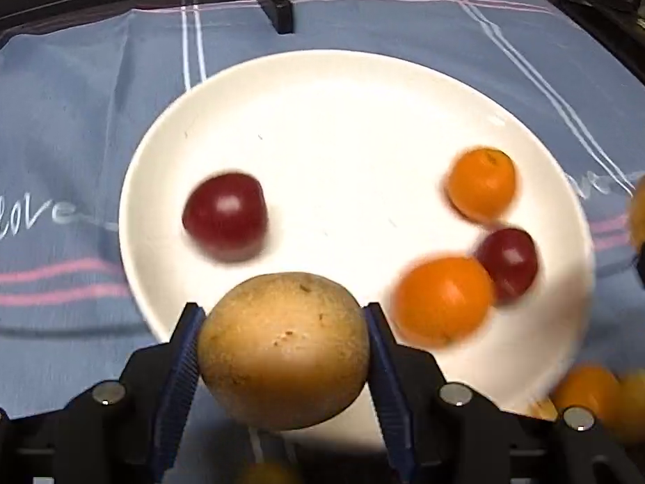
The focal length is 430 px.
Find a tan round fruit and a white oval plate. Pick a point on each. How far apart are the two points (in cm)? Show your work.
Tan round fruit: at (286, 340), depth ≈ 9.5 cm
White oval plate: at (351, 139), depth ≈ 27.2 cm
Difference in the image plane ≈ 8.5 cm
Depth difference = 27.2 - 9.5 = 17.7 cm
Straight-line distance = √(difference in the image plane² + depth difference²) = √(8.5² + 17.7²) = 19.6 cm
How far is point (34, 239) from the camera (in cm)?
20.8
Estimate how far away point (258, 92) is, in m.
0.28
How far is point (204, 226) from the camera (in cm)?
19.2
